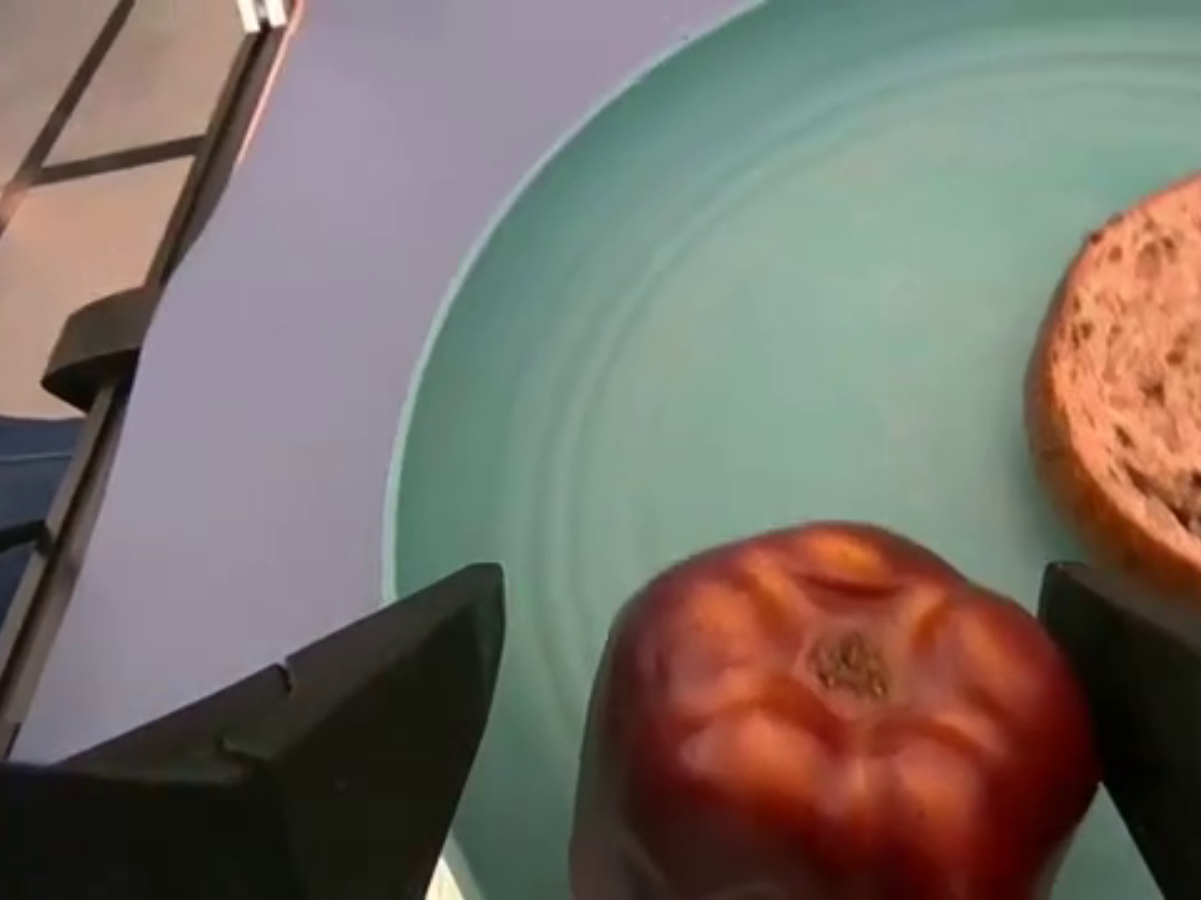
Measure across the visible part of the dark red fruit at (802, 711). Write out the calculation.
True span ≈ 4.8 cm
Edges: (591, 711), (1087, 711)
Span in pixels = 1087 - 591 = 496 px
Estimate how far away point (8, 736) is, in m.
0.186
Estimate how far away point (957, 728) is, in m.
0.070
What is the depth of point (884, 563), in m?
0.080
